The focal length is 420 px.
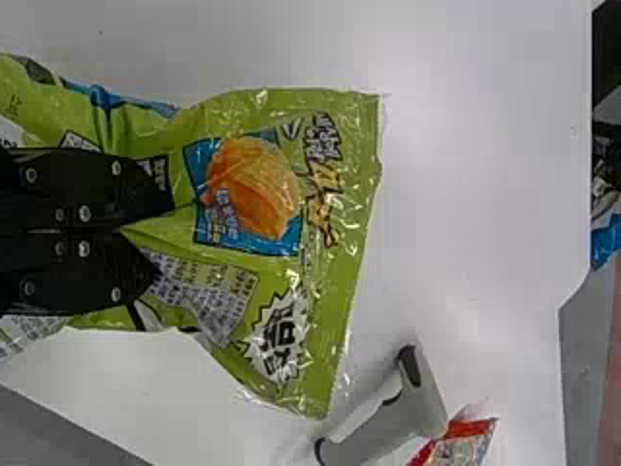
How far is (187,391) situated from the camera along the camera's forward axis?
34.5cm

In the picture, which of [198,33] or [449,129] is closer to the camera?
[198,33]

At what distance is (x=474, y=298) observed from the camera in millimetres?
529

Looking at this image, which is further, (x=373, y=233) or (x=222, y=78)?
(x=373, y=233)

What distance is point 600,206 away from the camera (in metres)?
2.222

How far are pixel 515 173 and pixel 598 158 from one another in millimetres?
2009

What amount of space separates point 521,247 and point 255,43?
43.1 centimetres

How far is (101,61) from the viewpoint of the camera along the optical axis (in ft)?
0.729

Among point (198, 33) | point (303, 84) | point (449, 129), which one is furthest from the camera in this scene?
point (449, 129)

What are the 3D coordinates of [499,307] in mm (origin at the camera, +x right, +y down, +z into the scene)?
(256, 101, 575)

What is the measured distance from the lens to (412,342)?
49.2cm

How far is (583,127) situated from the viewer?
0.500 meters

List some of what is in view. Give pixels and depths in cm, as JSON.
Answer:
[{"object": "grey scanner", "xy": [392, 418], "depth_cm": 44.9}]

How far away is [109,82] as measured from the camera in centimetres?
22.8

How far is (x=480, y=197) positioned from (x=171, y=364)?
343 millimetres

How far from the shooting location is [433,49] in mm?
338

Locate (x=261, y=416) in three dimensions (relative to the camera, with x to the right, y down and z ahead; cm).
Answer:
(-4.8, 17.8, 40.6)

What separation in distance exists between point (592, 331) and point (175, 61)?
363.4cm
